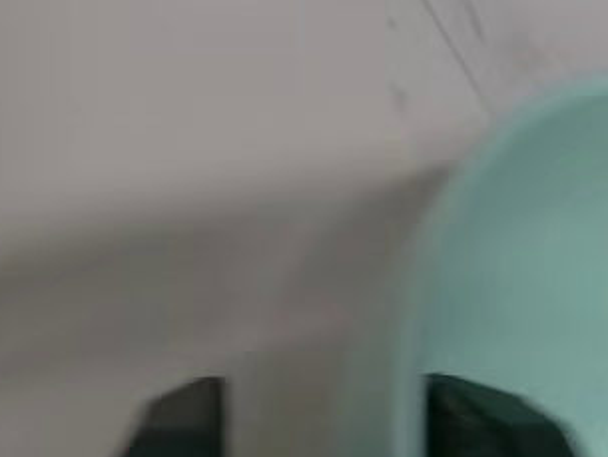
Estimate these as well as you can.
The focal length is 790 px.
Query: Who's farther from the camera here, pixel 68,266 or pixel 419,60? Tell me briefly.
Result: It's pixel 419,60.
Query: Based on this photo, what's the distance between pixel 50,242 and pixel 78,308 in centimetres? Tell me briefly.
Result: Estimated: 1 centimetre.
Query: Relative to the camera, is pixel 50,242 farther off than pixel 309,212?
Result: no
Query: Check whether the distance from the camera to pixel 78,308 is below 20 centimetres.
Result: yes
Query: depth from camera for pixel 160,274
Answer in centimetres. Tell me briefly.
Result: Roughly 12 centimetres.
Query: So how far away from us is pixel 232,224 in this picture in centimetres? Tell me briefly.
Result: That's 13 centimetres.
